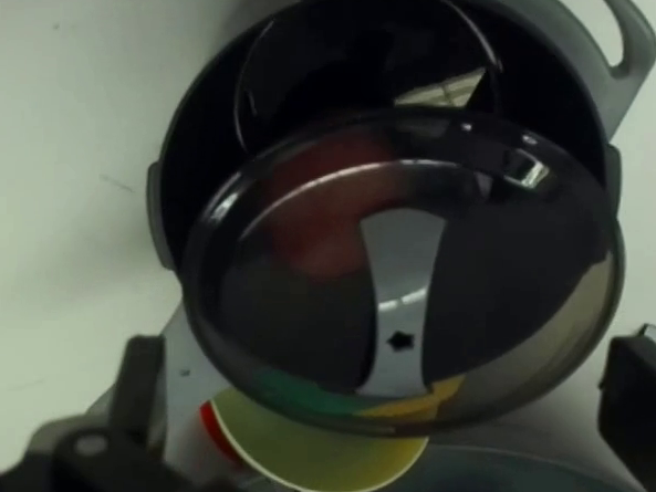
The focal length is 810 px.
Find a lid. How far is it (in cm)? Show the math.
Position in the image: (403, 268)
Edge pixels: (192, 325), (614, 218)
Size in the image = sqrt((614 - 192)^2 + (325 - 218)^2) = 435 px
True size: about 10.8 cm
Distance from the camera = focal length * true size / size in the image = 810 * 10.8 / 435 = 20.1 cm
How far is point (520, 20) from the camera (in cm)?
18.3
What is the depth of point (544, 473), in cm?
35.9
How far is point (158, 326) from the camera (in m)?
0.343
